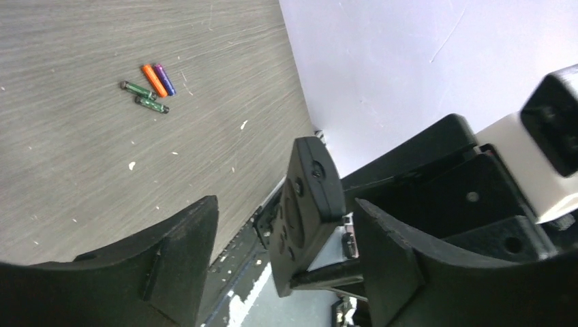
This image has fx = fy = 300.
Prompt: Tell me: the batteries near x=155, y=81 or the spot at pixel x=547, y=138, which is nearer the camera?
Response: The spot at pixel x=547, y=138.

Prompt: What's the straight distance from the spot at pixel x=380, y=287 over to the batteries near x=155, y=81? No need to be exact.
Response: 37 centimeters.

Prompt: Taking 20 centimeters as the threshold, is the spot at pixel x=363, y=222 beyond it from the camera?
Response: No.

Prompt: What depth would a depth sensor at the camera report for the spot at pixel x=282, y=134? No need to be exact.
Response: 66 centimeters.

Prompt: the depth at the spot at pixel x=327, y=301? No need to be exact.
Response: 83 centimeters.

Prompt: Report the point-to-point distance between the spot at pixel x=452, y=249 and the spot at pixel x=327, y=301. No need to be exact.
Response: 84 centimeters.

